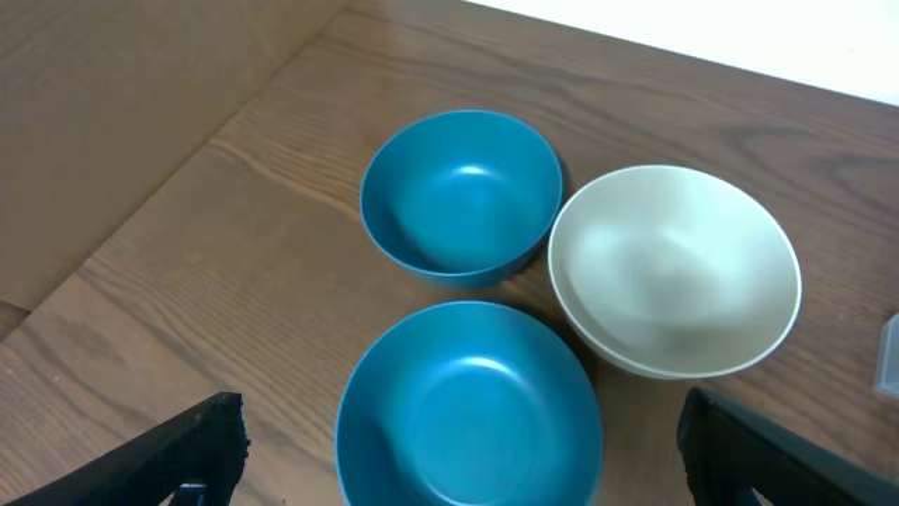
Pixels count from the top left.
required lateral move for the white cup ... right
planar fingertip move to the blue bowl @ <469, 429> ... 1 cm right, 19 cm down
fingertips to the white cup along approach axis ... 27 cm
